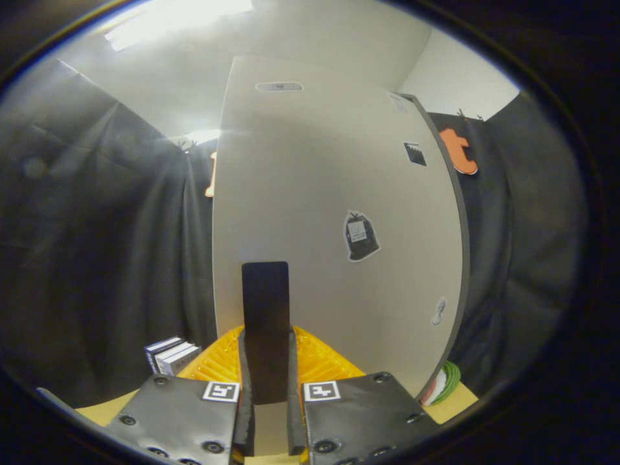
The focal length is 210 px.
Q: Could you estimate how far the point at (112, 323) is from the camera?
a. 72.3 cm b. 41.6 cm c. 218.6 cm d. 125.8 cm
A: b.
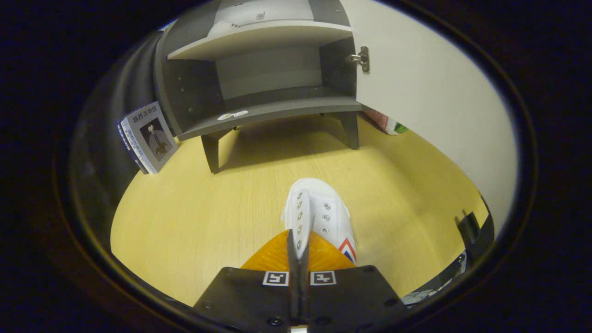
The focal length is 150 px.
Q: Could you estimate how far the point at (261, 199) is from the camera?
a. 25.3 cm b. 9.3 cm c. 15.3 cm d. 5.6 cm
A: a.
